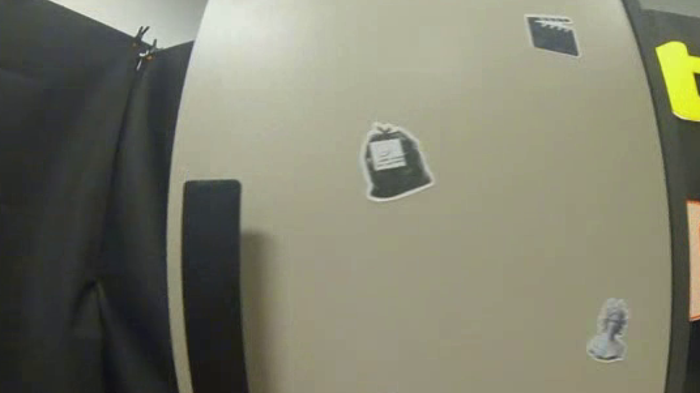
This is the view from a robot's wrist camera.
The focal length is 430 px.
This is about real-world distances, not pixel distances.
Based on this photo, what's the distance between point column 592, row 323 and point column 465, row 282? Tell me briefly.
Best guess: 101 millimetres.
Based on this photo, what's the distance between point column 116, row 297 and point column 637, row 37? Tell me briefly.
Best guess: 1005 millimetres.
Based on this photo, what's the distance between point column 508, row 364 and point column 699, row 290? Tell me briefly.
Best guess: 727 millimetres.
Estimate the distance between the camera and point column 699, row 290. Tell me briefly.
It's about 625 millimetres away.
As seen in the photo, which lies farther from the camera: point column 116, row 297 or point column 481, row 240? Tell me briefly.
point column 116, row 297
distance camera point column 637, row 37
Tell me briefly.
That's 282 millimetres.
